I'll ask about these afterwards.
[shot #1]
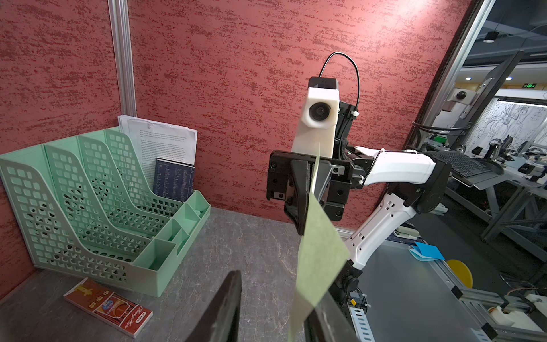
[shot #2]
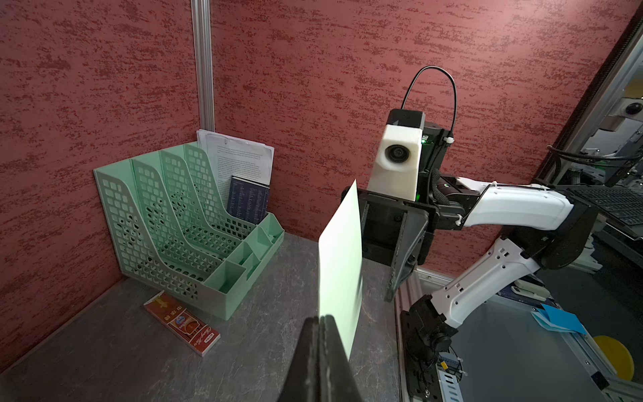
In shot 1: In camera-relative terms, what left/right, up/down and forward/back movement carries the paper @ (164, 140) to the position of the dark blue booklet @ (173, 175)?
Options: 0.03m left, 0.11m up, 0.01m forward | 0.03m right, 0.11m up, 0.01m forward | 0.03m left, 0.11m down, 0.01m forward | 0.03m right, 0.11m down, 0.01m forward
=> 0.03m right, 0.11m down, 0.01m forward
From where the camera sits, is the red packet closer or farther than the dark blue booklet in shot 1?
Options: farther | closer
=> closer
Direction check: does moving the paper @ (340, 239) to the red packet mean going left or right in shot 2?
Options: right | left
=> left
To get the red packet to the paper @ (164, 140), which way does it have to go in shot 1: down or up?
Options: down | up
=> up
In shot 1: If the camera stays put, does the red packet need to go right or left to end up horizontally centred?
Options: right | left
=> right
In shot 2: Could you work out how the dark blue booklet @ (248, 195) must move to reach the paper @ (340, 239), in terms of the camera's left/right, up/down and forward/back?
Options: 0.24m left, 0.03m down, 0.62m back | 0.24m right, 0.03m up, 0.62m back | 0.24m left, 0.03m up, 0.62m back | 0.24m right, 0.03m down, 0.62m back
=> 0.24m right, 0.03m down, 0.62m back
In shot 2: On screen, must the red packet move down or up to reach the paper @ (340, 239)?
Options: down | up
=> up
